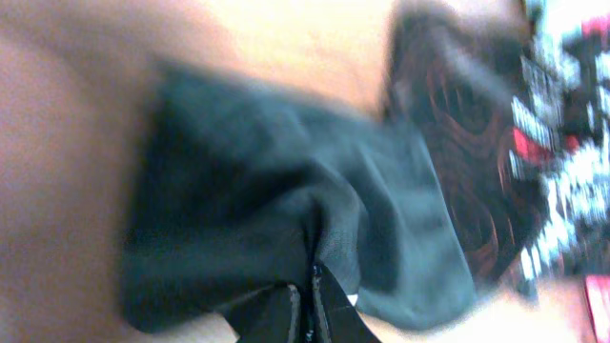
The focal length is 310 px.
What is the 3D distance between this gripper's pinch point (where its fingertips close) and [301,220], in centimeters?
5.3

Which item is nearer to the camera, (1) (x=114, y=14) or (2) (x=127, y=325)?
(2) (x=127, y=325)

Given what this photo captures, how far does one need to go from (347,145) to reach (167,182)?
10.0 cm

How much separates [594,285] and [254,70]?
0.373 metres

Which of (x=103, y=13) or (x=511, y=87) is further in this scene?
(x=511, y=87)

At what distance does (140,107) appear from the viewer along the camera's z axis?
12.6 cm

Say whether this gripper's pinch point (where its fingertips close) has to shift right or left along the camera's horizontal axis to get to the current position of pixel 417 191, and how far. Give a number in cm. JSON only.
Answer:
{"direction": "right", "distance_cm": 7.4}

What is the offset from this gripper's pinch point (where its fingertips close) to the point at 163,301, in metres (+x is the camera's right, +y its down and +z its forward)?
(-0.052, 0.014, 0.018)

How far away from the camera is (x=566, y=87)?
380mm

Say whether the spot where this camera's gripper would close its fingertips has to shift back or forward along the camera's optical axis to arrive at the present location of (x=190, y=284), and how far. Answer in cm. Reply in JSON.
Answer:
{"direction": "forward", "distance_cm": 2.3}

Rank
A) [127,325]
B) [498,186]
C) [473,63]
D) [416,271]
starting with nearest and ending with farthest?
[127,325] < [416,271] < [498,186] < [473,63]

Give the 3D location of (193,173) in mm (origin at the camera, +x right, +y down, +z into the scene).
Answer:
(-48, 1, 129)

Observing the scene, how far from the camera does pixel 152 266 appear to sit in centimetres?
11.4

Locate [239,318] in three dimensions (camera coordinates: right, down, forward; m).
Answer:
(-0.027, 0.059, 0.123)

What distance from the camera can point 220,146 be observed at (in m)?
0.136

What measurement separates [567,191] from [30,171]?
0.407 m

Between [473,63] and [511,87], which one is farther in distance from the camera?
[511,87]

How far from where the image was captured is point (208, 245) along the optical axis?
0.126 m

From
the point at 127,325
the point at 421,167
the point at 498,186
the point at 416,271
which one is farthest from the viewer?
the point at 498,186

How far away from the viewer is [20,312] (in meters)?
0.095

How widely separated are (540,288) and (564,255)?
4.9 cm

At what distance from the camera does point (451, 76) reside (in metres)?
0.262

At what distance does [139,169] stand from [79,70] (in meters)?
0.044

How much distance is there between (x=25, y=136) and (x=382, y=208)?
163 millimetres

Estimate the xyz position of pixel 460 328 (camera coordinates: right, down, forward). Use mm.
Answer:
(100, 102, 201)

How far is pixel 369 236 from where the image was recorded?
171mm

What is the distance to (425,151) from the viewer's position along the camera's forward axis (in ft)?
0.727
